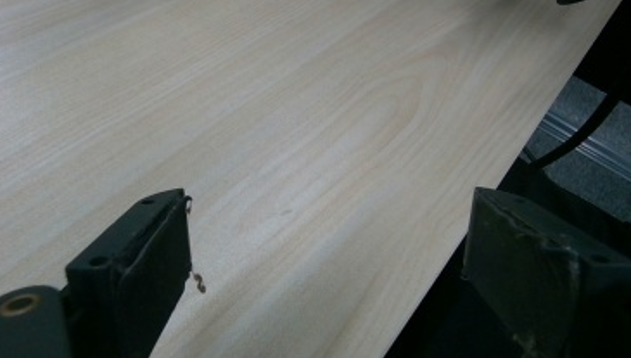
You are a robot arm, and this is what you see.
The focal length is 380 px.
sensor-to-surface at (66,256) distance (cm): 12.3
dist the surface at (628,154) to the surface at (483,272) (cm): 140.2
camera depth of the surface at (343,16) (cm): 22.5
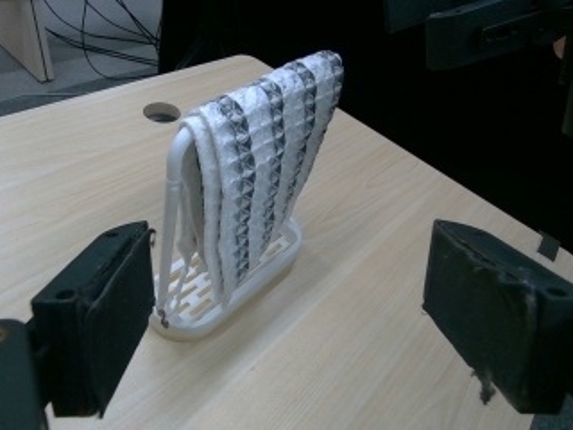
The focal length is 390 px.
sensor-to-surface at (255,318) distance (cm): 33.7
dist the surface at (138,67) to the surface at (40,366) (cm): 194.5
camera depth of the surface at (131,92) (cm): 52.7
